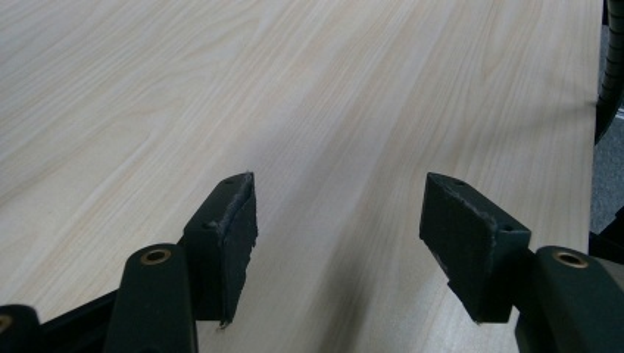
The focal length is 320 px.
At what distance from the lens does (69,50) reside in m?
0.23

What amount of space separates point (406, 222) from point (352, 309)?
0.05 meters

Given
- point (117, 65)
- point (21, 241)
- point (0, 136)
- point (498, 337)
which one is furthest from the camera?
point (117, 65)

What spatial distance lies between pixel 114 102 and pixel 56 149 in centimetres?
4.2

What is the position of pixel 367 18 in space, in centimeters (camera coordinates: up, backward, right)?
(12.1, -24.3, 4.2)

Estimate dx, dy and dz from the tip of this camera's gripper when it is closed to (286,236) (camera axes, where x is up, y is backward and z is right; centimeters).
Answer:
(-2.0, -3.8, -2.2)

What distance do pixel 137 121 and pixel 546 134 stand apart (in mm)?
240

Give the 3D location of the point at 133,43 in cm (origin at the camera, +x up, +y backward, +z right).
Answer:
(9.7, -22.9, -12.9)

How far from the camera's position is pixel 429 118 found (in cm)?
19.0

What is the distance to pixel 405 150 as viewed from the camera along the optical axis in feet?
0.58

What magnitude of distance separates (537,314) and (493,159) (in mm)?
127

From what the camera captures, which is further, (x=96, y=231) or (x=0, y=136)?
(x=0, y=136)

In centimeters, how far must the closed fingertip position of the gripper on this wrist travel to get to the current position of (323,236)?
4.3

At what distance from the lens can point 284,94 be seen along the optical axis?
0.657 ft

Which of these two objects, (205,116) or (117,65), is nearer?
(205,116)

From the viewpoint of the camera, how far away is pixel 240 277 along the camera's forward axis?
0.273ft

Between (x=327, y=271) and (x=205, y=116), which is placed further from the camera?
(x=205, y=116)

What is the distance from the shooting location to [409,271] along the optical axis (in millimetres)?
142

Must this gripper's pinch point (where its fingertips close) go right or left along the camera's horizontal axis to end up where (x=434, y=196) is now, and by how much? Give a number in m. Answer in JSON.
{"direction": "right", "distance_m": 0.027}

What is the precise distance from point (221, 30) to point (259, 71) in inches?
2.21

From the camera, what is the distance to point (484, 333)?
0.422 feet

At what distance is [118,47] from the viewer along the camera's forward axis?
22.6cm

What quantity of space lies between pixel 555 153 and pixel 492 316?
143 millimetres

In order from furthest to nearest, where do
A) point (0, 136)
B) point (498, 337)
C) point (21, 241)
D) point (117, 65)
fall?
point (117, 65)
point (0, 136)
point (21, 241)
point (498, 337)

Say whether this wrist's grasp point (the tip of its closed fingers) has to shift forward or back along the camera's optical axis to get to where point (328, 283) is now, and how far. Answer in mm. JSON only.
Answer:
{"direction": "forward", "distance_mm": 26}

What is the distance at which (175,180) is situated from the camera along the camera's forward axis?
16.8 centimetres

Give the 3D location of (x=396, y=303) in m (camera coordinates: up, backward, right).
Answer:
(-0.054, -0.135, 0.036)
